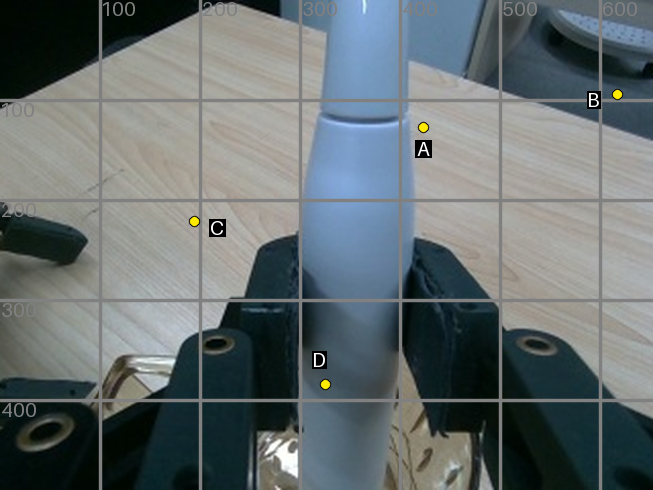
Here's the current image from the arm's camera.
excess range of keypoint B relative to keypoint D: 1.308 metres
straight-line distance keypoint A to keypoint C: 0.191 metres
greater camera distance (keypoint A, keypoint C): Keypoint A
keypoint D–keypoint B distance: 1.669 metres
